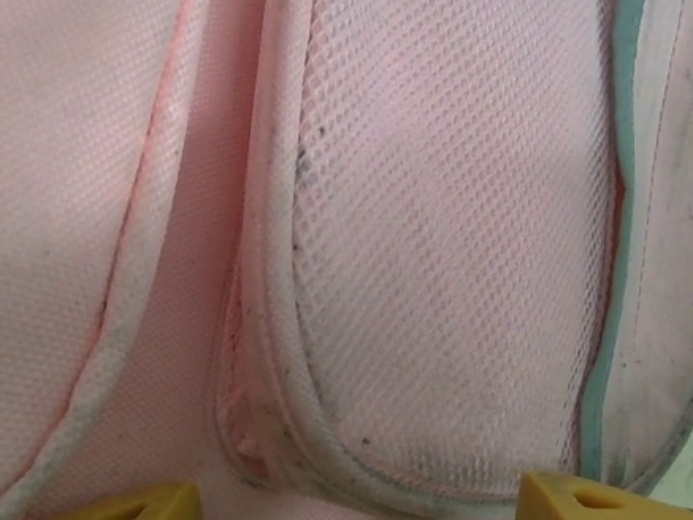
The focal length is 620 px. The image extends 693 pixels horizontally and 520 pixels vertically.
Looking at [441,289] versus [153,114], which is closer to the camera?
[153,114]

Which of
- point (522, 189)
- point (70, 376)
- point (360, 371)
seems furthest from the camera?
point (522, 189)

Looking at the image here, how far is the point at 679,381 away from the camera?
5.75 inches

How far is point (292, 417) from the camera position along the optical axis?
81 millimetres

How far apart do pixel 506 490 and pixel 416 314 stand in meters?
0.042

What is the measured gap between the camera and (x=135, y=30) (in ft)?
0.247

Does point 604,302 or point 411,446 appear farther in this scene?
point 604,302

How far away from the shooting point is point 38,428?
66mm

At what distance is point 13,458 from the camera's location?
0.064m

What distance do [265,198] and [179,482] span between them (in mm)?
44

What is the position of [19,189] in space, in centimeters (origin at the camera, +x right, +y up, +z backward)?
(-3.5, 0.8, -6.7)

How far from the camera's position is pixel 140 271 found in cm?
7.3

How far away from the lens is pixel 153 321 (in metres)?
0.084

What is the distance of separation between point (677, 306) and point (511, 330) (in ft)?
0.199

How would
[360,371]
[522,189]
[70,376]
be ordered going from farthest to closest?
[522,189] > [360,371] > [70,376]

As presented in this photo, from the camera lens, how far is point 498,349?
0.360ft

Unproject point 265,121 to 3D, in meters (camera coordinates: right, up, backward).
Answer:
(-0.011, 0.018, -0.082)

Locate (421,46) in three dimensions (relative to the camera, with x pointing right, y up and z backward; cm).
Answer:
(1.2, 3.3, -9.8)

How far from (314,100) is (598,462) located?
0.311ft

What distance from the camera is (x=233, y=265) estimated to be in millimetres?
92

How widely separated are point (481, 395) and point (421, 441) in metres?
0.016

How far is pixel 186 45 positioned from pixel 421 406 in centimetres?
6.3

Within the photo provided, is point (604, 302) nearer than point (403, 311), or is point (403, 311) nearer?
point (403, 311)
